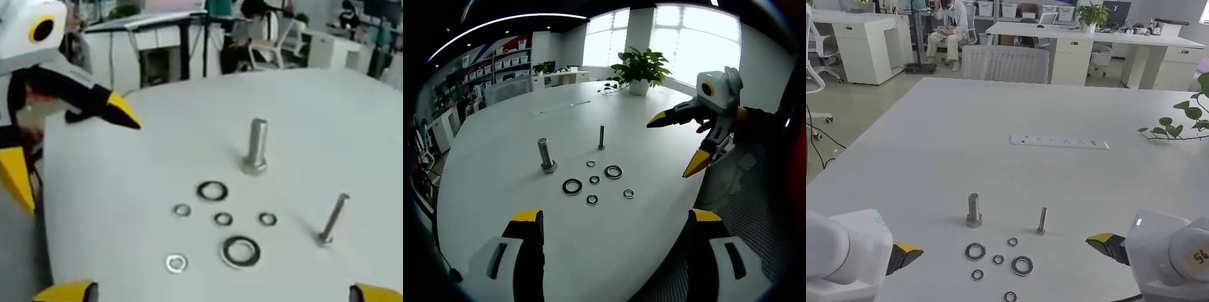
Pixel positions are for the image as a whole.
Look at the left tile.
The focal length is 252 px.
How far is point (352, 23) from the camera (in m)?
2.849
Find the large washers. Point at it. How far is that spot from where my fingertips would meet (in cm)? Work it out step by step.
Where the fingertips would meet: pixel (219, 292), depth: about 12.5 cm
Large washers: pixel (213, 191), depth: about 28.0 cm
Forward = object depth - fingertip depth = 28.0 - 12.5 = 15.5 cm
Right of the fingertips: about -0.2 cm
Down from the fingertips: about -4.6 cm
Total distance = sqrt(forward^2 + right^2 + down^2) = sqrt(15.5^2 + (-0.2)^2 + (-4.6)^2) = 16.2 cm
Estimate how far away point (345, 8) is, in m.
2.855
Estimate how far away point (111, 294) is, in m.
0.177
